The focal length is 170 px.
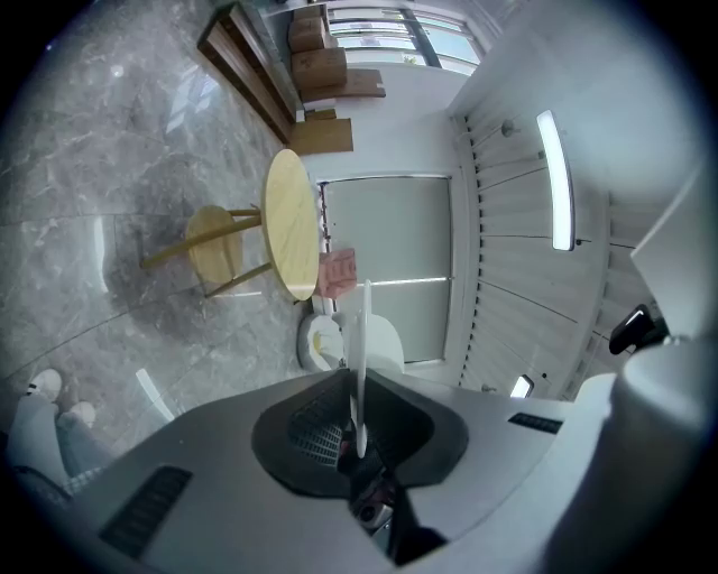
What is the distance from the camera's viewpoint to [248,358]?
1.145 m

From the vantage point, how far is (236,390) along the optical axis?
0.933 m

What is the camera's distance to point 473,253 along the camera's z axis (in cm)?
232.5

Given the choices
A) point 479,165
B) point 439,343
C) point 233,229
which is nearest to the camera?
point 233,229

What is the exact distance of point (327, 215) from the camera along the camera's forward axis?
2.441m

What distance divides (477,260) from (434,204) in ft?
3.719

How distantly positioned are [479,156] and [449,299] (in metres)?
2.411

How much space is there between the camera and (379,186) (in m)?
2.378

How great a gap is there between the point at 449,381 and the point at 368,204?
12.332 ft

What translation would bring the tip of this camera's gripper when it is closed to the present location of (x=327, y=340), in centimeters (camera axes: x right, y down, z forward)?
(-44.2, 74.9, 239.0)

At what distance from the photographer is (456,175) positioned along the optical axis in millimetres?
2192

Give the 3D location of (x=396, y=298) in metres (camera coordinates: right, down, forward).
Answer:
(0.686, 0.184, 2.779)

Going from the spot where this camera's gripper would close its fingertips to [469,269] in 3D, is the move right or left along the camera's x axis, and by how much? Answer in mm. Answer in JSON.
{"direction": "right", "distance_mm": 1800}

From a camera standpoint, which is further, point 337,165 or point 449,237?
point 449,237

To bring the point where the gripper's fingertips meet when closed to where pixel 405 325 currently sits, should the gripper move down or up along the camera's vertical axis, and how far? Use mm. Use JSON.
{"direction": "down", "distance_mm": 620}

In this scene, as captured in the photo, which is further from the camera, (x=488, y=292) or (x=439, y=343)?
(x=439, y=343)

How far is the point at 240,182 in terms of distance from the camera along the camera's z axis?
3.599ft

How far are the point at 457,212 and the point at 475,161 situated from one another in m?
0.884

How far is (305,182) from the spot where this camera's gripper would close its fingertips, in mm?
811

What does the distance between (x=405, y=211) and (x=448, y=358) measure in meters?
2.848

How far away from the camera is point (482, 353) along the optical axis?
7.603ft

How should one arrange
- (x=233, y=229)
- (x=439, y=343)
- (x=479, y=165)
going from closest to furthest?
(x=233, y=229), (x=479, y=165), (x=439, y=343)

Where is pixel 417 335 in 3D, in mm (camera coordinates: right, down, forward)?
(1146, 885, 2949)

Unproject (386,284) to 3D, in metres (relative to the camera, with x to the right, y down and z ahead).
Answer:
(0.502, -0.059, 2.718)

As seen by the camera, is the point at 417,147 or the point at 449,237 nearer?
the point at 417,147

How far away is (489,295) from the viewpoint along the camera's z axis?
7.140ft

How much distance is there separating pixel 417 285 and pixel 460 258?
842 mm
